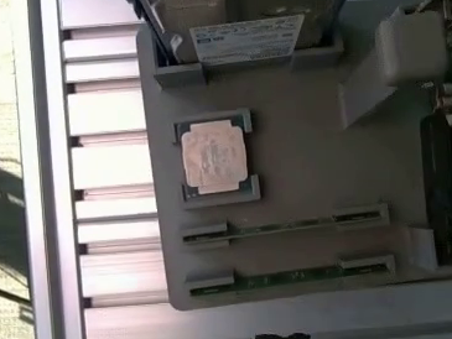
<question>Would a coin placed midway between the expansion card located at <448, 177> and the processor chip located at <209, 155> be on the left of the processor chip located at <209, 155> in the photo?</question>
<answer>No</answer>
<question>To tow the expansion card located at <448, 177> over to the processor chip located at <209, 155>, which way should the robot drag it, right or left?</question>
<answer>Left</answer>
